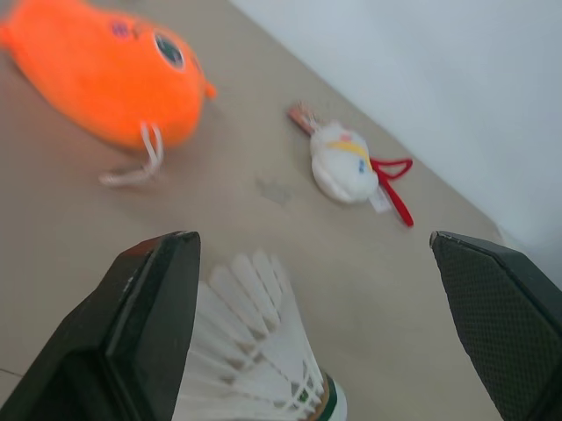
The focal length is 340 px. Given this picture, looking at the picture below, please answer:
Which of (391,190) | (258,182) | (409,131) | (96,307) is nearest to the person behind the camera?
(96,307)

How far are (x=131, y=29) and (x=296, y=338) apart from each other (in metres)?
0.187

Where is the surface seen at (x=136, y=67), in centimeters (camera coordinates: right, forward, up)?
(-7.4, 17.3, 7.3)

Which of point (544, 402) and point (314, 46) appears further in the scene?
point (314, 46)

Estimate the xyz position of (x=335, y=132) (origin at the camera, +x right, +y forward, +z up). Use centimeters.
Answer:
(4.6, 29.4, 6.7)

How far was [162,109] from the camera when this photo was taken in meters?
0.180

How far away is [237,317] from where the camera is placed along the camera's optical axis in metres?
0.172

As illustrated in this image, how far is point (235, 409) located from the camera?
0.146 m

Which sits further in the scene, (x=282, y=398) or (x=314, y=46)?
(x=314, y=46)

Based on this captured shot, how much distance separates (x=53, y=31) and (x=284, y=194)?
0.548ft

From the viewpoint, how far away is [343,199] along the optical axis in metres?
0.293

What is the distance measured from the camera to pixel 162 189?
0.627 ft

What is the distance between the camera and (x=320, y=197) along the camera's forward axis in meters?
0.290

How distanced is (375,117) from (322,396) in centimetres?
38.6

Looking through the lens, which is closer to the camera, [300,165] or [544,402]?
[544,402]

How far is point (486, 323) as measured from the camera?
0.076m

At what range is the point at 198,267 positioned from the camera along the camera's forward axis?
0.331ft

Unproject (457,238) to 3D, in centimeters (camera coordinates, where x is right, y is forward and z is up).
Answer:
(4.7, 9.1, -0.7)

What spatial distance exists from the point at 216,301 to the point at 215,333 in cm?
1.6

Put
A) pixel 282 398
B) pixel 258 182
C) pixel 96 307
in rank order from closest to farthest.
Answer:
1. pixel 96 307
2. pixel 282 398
3. pixel 258 182

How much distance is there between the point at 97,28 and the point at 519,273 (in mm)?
204

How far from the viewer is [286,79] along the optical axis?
1.285 ft
